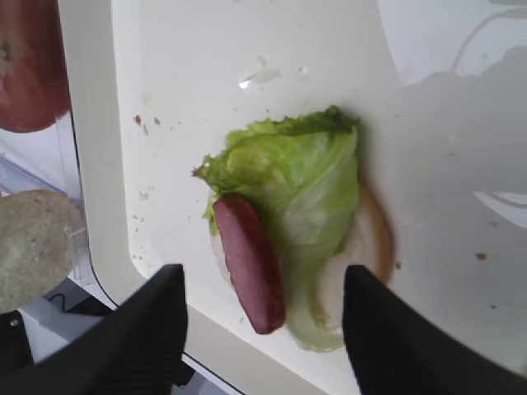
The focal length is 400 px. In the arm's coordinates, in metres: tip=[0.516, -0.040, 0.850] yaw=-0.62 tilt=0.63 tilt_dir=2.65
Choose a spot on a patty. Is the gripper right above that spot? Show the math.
Patty: at (250, 258)
Spot straight below the gripper: (329, 234)
Gap right in the image ~ -0.024 m
Gap up in the image ~ -0.012 m
Image right, in the arm's axes = (cos(yaw), sin(yaw)) = (cos(-0.62), sin(-0.62)) = (0.814, -0.581)
Image up, in the arm's axes = (-sin(yaw), cos(yaw)) = (0.581, 0.814)
Move = gap right * image right + gap up * image up = -0.024 * (0.814, -0.581) + (-0.012) * (0.581, 0.814) = (-0.027, 0.004) m
Target = tip + move = (0.516, -0.040) + (-0.027, 0.004) = (0.489, -0.036) m
Distance to move = sqrt((-0.027)**2 + 0.004**2) = 0.027 m
Lined up (within 0.02 m)? 0.027 >= 0.02, so no
